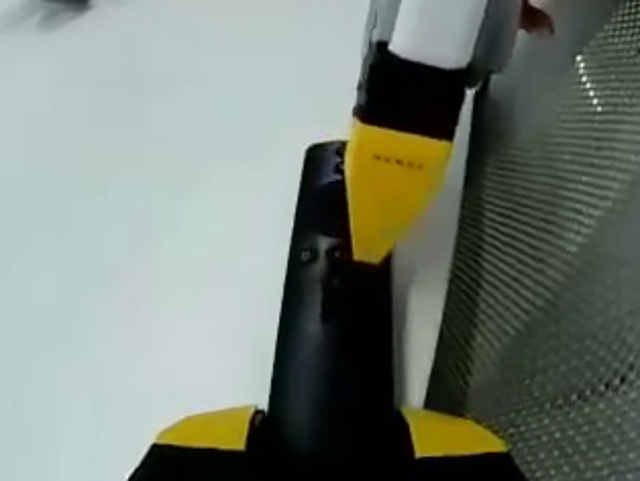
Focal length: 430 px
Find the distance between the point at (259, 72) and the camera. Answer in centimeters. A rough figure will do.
About 27 cm.
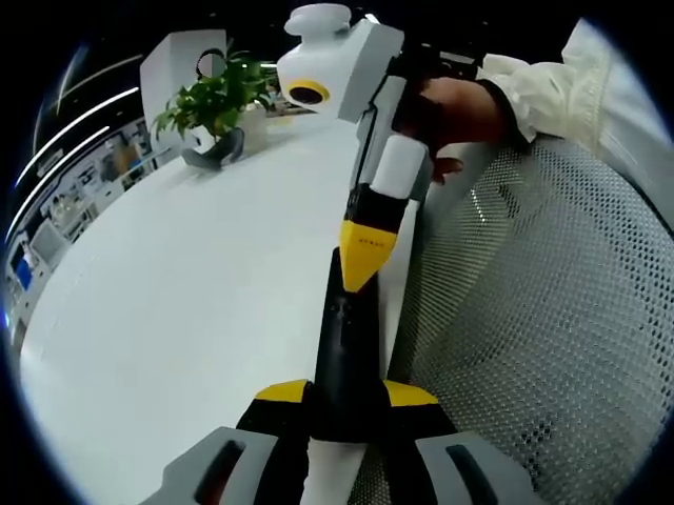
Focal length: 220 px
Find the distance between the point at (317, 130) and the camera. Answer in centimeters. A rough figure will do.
About 66 cm.
